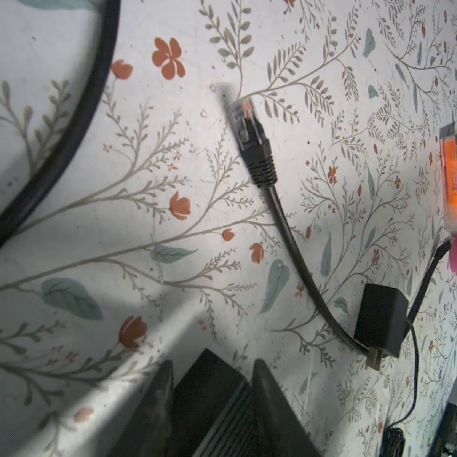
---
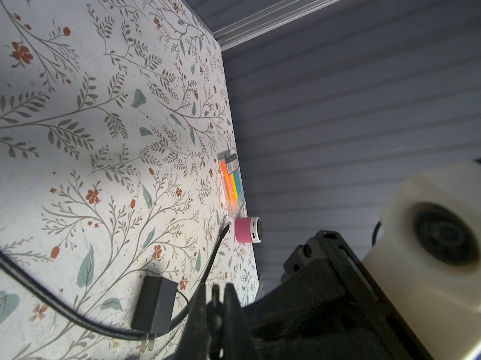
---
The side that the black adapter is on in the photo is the left.
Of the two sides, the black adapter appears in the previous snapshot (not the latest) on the right.
